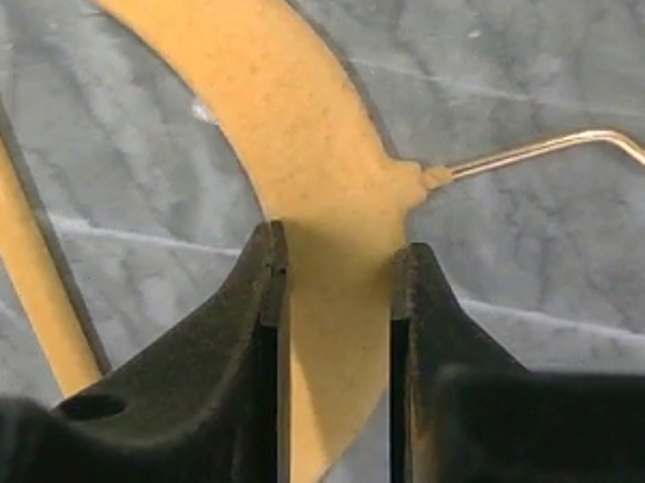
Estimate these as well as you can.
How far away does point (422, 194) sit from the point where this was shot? 15.0 centimetres
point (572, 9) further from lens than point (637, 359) no
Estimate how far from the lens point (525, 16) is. 13.6 centimetres
